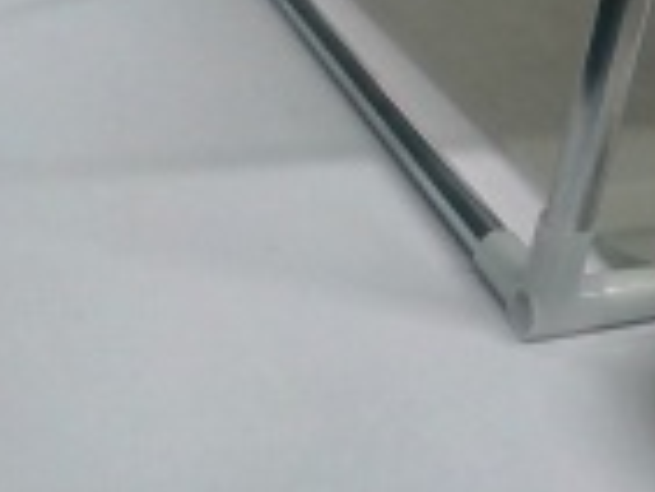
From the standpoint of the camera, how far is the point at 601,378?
210mm

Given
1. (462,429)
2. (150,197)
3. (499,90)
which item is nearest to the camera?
(462,429)

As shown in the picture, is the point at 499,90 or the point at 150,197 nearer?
the point at 150,197

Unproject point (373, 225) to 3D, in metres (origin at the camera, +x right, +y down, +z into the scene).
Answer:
(0.011, -0.006, 0.252)

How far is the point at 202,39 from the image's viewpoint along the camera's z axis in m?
0.338

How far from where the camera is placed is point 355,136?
29.0 centimetres

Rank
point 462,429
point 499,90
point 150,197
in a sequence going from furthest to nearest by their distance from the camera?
point 499,90 → point 150,197 → point 462,429

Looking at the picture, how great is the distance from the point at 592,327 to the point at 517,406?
34 millimetres

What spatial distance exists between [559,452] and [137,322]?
88 millimetres

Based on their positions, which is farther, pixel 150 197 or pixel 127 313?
pixel 150 197

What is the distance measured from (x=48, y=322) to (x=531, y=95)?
166 mm

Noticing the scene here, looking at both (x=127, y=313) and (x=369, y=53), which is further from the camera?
(x=369, y=53)

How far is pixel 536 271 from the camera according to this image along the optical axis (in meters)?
0.216

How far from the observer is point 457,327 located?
8.69 inches

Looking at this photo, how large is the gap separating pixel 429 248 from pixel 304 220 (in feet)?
0.104

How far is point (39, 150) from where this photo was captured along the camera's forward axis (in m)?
0.268

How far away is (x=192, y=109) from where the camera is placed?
29.5cm

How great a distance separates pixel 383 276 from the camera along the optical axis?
0.767ft

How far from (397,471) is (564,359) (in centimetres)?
5.1

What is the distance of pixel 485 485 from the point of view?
18.4 centimetres

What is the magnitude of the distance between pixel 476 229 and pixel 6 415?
117mm

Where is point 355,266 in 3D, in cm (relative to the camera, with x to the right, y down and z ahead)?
(0.6, 0.5, 23.6)

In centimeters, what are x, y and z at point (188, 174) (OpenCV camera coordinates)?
(-3.7, -1.9, 26.4)
